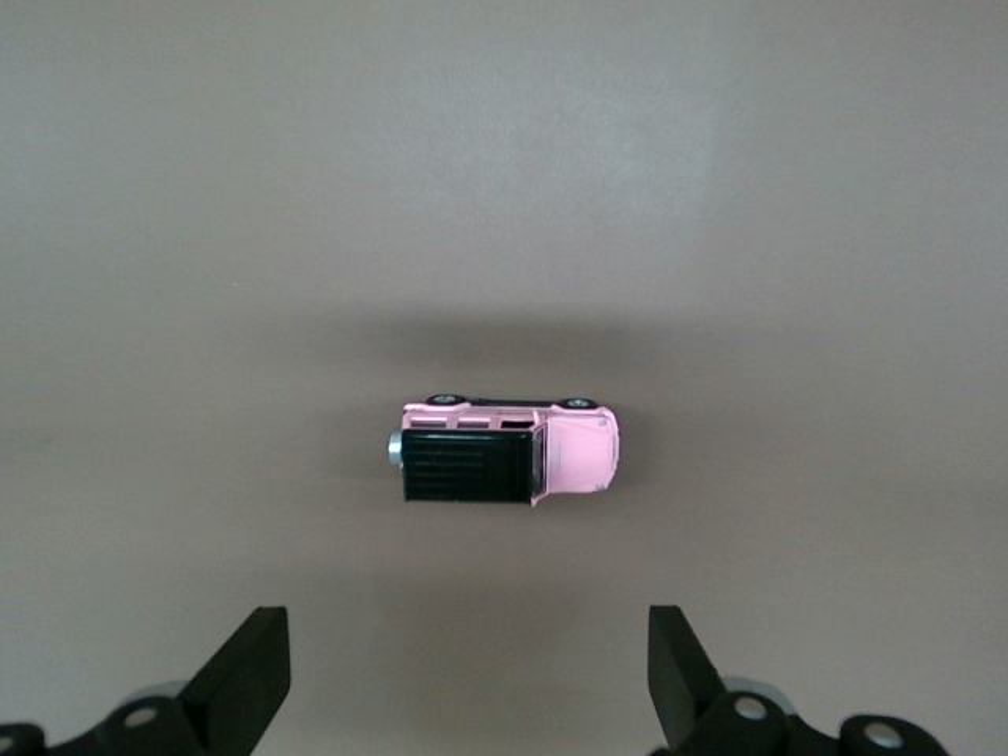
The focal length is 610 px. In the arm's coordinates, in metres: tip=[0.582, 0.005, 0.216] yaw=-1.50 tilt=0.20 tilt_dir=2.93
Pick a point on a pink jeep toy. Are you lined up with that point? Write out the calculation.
Pink jeep toy: pixel (460, 449)
Where the gripper would land: (508, 409)
Error right in the image ≈ -0.024 m
Error up in the image ≈ -0.015 m
Image right, in the arm's axes = (cos(yaw), sin(yaw)) = (cos(-1.50), sin(-1.50)) = (0.071, -0.997)
Image up, in the arm's axes = (-sin(yaw), cos(yaw)) = (0.997, 0.071)
Move = error right × image right + error up × image up = -0.024 × (0.071, -0.997) + (-0.015) × (0.997, 0.071) = (-0.017, 0.023) m
Goal = tip + move = (0.582, 0.005) + (-0.017, 0.023) = (0.565, 0.028) m
Distance to move = √((-0.017)² + 0.023²) = 0.029 m
Lined up (within 0.02 m)? 0.029 ≥ 0.02, so no
